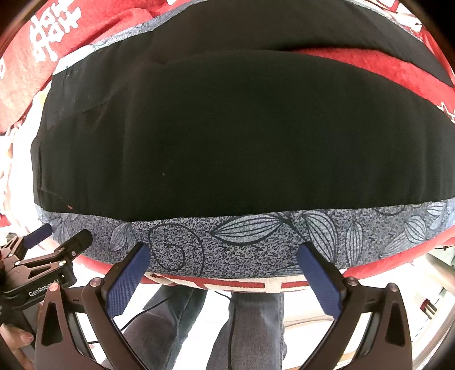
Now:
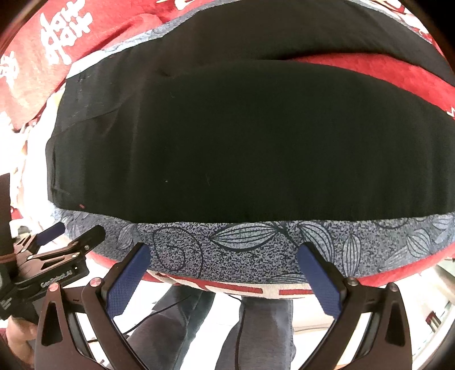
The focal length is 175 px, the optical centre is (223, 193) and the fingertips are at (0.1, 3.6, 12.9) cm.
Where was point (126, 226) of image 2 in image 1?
[119, 226]
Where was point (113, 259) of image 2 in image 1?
[106, 262]
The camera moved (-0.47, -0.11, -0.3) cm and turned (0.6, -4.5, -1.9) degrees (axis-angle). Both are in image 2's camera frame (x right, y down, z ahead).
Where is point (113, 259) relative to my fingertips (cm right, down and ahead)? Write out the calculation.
In image 1: (106, 262)
Lens distortion: too large to triangulate
Estimated depth ~ 16.1 cm
Right of the camera ~ -12.6 cm
Down from the camera ~ 7.4 cm
From the fingertips = (right, down, depth) - fingertips = (-12.6, 7.4, 16.1) - (0.1, 3.6, 12.9) = (-12.7, 3.8, 3.2) cm
Between the fingers? no
